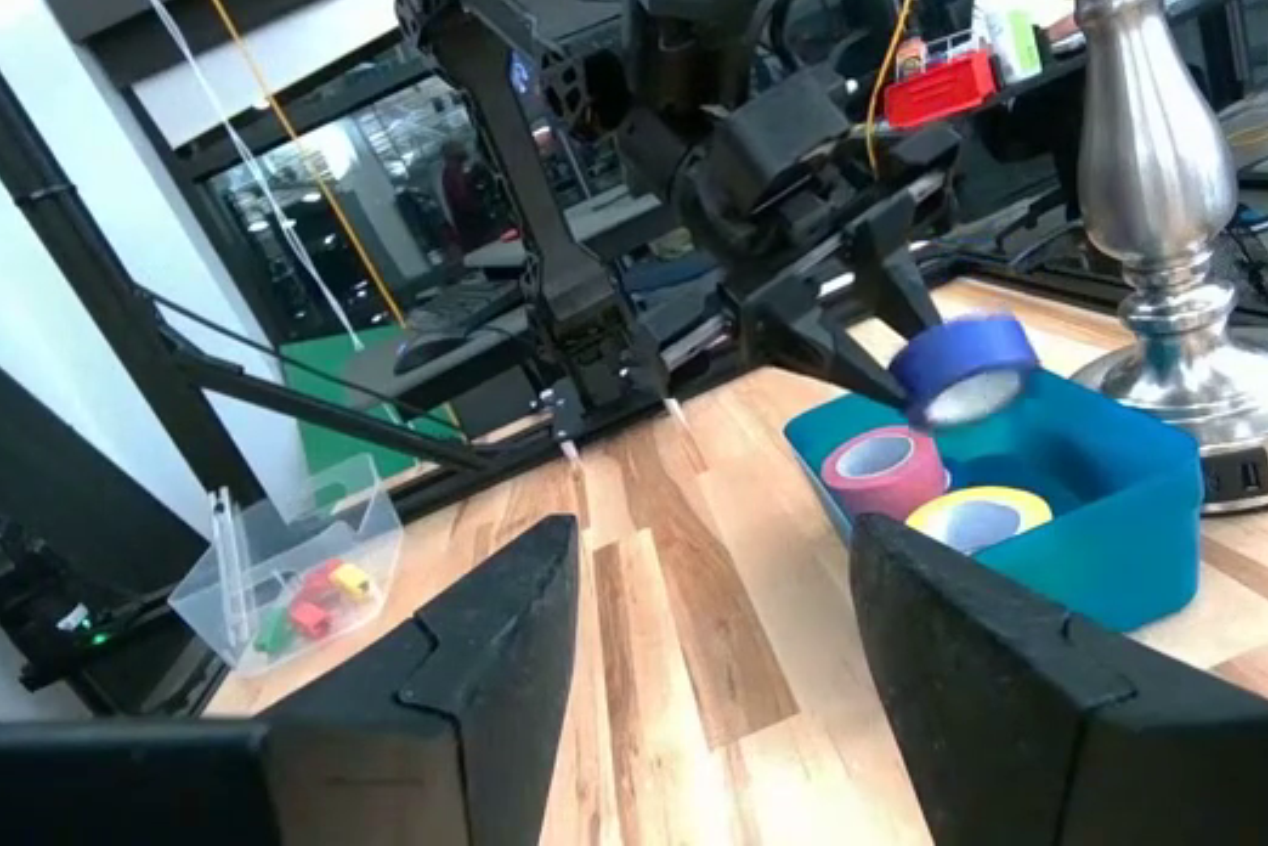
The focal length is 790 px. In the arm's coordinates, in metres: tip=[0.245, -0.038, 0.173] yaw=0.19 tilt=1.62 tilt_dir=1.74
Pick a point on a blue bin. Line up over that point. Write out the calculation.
Blue bin: at (1077, 448)
Where the gripper would land: below the picture
Offset right in the picture ≈ 0.147 m
Offset up in the picture ≈ 0.260 m
Picture right, in the arm's axes = (cos(yaw), sin(yaw)) = (cos(0.19), sin(0.19)) = (0.982, 0.189)
Picture up, in the arm's axes = (-sin(yaw), cos(yaw)) = (-0.189, 0.982)
Move = offset right × picture right + offset up × picture up = 0.147 × (0.982, 0.189) + 0.260 × (-0.189, 0.982) = (0.095, 0.283) m
Goal = tip + move = (0.245, -0.038) + (0.095, 0.283) = (0.340, 0.245) m
Length of the move = √(0.095² + 0.283²) = 0.299 m
Lined up already (within 0.02 m)? 0.299 ≥ 0.02, so no
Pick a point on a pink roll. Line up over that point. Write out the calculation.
Pink roll: at (882, 472)
Where the gripper would land: below the picture
Offset right in the picture ≈ 0.052 m
Offset up in the picture ≈ 0.235 m
Picture right, in the arm's axes = (cos(yaw), sin(yaw)) = (cos(0.19), sin(0.19)) = (0.982, 0.189)
Picture up, in the arm's axes = (-sin(yaw), cos(yaw)) = (-0.189, 0.982)
Move = offset right × picture right + offset up × picture up = 0.052 × (0.982, 0.189) + 0.235 × (-0.189, 0.982) = (0.007, 0.241) m
Goal = tip + move = (0.245, -0.038) + (0.007, 0.241) = (0.252, 0.203) m
Length of the move = √(0.007² + 0.241²) = 0.241 m
Lined up already (within 0.02 m)? 0.241 ≥ 0.02, so no
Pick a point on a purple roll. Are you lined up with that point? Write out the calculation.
Purple roll: at (963, 368)
Where the gripper would land: below the picture
Offset right in the picture ≈ 0.098 m
Offset up in the picture ≈ 0.227 m
Picture right, in the arm's axes = (cos(yaw), sin(yaw)) = (cos(0.19), sin(0.19)) = (0.982, 0.189)
Picture up, in the arm's axes = (-sin(yaw), cos(yaw)) = (-0.189, 0.982)
Move = offset right × picture right + offset up × picture up = 0.098 × (0.982, 0.189) + 0.227 × (-0.189, 0.982) = (0.053, 0.241) m
Goal = tip + move = (0.245, -0.038) + (0.053, 0.241) = (0.298, 0.203) m
Length of the move = √(0.053² + 0.241²) = 0.247 m
Lined up (within 0.02 m)? 0.247 ≥ 0.02, so no
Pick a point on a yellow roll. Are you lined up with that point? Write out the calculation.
Yellow roll: at (980, 516)
Where the gripper would land: below the picture
Offset right in the picture ≈ 0.081 m
Offset up in the picture ≈ 0.208 m
Picture right, in the arm's axes = (cos(yaw), sin(yaw)) = (cos(0.19), sin(0.19)) = (0.982, 0.189)
Picture up, in the arm's axes = (-sin(yaw), cos(yaw)) = (-0.189, 0.982)
Move = offset right × picture right + offset up × picture up = 0.081 × (0.982, 0.189) + 0.208 × (-0.189, 0.982) = (0.040, 0.220) m
Goal = tip + move = (0.245, -0.038) + (0.040, 0.220) = (0.285, 0.182) m
Length of the move = √(0.040² + 0.220²) = 0.224 m
Lined up (within 0.02 m)? 0.224 ≥ 0.02, so no
